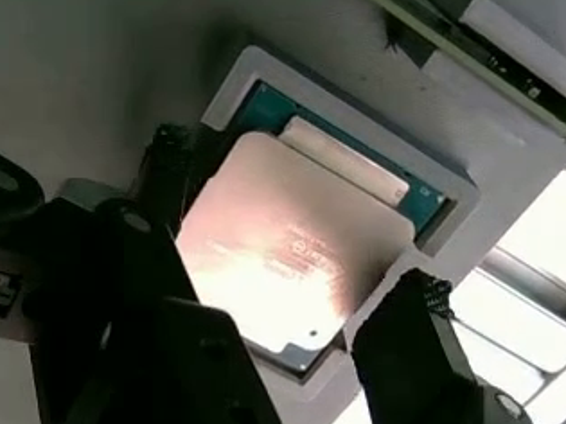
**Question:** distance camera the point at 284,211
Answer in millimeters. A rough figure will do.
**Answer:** 145

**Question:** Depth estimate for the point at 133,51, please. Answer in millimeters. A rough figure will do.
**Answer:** 145

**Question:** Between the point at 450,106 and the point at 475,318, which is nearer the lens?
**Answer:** point at 450,106

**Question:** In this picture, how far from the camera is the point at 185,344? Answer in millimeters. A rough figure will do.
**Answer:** 84

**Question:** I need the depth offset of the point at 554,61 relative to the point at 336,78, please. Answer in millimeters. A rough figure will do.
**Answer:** -20

